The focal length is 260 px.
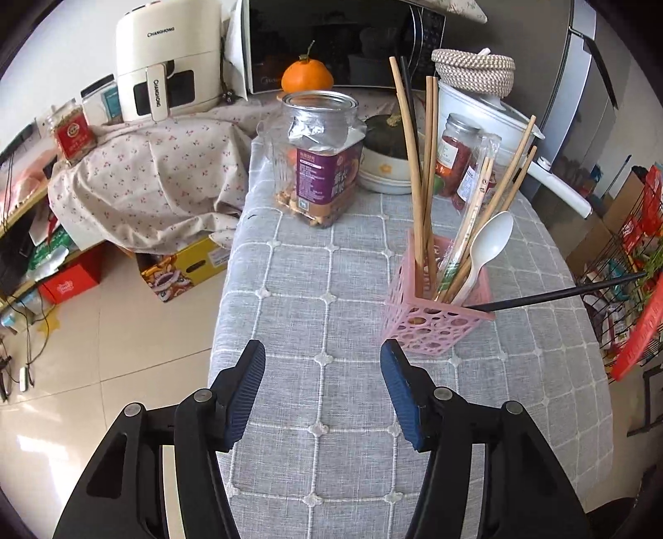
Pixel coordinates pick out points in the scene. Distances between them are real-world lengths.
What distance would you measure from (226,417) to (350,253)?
274 millimetres

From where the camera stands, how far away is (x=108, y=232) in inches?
15.24

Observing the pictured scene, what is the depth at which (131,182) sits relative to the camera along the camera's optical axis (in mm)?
373

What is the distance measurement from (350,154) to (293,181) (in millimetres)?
79

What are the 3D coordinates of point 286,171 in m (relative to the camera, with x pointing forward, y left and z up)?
(0.296, 0.048, 0.135)

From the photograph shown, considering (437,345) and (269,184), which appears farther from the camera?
(269,184)

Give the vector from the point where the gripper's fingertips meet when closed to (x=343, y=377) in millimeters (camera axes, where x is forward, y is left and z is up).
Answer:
(106, -19, -61)

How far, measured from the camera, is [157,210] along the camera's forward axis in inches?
17.65

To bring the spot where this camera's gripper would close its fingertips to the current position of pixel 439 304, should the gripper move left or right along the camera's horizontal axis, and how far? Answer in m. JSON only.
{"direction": "right", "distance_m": 0.085}

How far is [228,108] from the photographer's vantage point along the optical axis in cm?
41.0

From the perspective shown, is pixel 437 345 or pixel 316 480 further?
pixel 437 345

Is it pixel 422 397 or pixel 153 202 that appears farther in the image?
pixel 153 202

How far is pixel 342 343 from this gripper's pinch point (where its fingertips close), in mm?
132

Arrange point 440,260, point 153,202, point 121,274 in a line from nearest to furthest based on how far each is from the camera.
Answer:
1. point 440,260
2. point 153,202
3. point 121,274

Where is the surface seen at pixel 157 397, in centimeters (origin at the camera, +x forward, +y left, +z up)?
(47.1, 40.6, -28.5)

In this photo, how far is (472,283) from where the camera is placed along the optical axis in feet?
0.64

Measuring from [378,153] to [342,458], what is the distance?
391 millimetres

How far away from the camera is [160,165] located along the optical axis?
386 mm

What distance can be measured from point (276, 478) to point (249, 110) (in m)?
0.59

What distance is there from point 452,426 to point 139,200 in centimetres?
58.2

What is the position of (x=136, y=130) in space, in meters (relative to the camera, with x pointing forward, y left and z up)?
(0.340, 0.377, 0.301)

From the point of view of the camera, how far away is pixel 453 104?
1.134 ft

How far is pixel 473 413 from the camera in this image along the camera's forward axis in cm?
6.6

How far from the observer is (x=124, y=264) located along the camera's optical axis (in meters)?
0.68

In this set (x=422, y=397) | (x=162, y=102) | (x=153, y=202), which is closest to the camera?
(x=422, y=397)

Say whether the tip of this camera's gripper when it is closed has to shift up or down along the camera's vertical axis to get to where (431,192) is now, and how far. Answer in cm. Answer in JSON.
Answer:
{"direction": "up", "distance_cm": 10.3}

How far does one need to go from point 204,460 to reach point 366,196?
1.318 feet
